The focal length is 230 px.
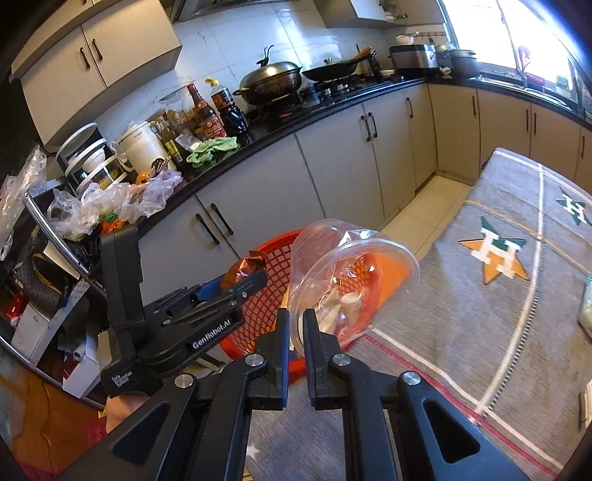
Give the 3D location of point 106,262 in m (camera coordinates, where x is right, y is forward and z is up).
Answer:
(-0.115, 0.106, -0.004)

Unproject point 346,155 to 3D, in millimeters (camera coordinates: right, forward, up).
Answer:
(230, 869, 422)

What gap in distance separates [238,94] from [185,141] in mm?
336

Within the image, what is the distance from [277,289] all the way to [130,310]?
0.869 ft

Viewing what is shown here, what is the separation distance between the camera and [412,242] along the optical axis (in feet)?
3.705

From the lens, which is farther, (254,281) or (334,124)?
(334,124)

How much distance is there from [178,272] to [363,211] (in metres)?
0.887

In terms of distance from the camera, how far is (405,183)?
3.991 feet

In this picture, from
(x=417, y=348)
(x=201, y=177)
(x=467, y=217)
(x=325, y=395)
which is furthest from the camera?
(x=201, y=177)

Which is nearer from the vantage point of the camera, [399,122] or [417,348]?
[417,348]

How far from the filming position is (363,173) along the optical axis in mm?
969

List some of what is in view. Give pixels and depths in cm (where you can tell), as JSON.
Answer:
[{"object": "grey patterned cloth", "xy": [481, 296], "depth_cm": 16.5}, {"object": "basket", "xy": [259, 307], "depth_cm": 34.7}, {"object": "clear plastic cup", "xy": [352, 274]}, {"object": "green packet", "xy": [587, 307]}]

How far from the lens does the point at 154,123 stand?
0.649 metres

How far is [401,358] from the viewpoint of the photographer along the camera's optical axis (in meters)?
0.164

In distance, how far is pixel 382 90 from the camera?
80.7cm

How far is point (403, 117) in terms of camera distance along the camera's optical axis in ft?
3.161

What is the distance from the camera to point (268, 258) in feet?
1.128

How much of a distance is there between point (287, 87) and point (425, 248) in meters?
1.051
